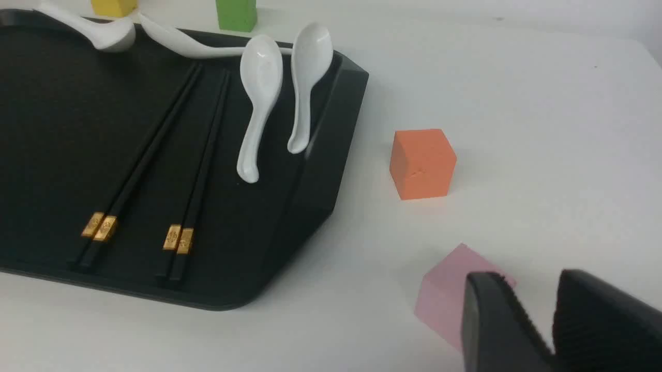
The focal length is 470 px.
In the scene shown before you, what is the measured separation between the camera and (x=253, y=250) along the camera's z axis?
0.948 ft

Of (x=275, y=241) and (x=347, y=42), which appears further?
(x=347, y=42)

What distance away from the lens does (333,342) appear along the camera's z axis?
0.25 metres

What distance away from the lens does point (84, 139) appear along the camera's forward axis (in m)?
0.35

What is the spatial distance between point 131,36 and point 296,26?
17.1 cm

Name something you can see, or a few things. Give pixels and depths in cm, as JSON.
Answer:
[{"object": "pink cube", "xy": [444, 294], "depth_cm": 24.2}, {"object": "tray", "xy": [51, 129], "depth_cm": 36.0}]

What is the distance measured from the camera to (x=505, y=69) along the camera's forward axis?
0.47m

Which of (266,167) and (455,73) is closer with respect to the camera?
(266,167)

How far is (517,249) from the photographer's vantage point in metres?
0.30

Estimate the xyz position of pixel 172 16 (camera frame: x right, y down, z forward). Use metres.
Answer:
(-0.184, -0.195, 0.515)

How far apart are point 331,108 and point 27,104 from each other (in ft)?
0.81

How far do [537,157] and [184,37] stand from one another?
32.1 cm

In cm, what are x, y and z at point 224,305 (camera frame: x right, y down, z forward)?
(-6.4, 6.1, 25.9)

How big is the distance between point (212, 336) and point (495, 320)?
0.644 feet

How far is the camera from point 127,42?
42.8cm

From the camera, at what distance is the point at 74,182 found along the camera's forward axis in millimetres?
323

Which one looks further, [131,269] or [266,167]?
[266,167]

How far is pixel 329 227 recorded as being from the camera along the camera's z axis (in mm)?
312
